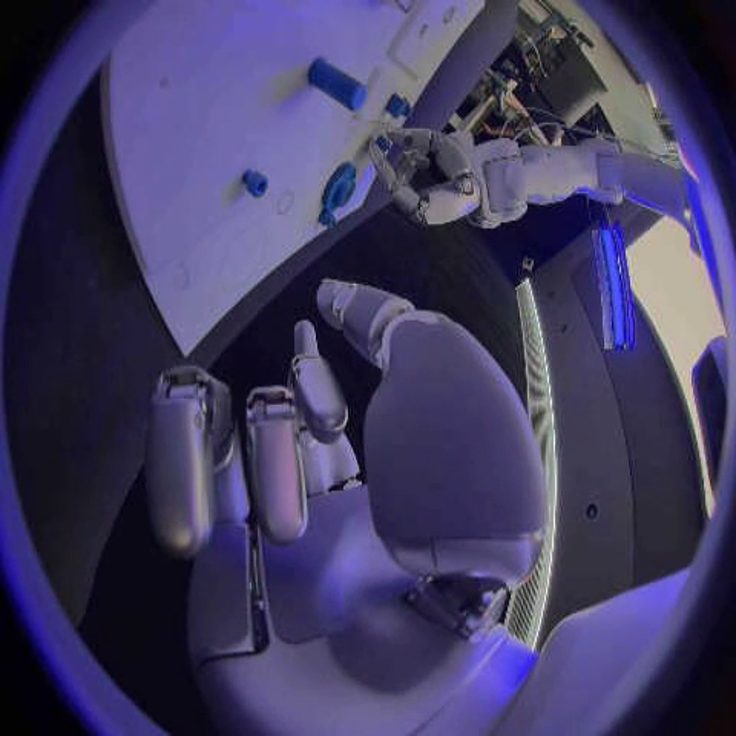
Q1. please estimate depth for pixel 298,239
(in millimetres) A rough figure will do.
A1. 261 mm

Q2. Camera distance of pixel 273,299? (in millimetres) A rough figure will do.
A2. 328 mm

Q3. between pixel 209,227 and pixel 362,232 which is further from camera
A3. Pixel 362,232

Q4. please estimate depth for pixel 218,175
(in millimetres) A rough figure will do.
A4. 87 mm

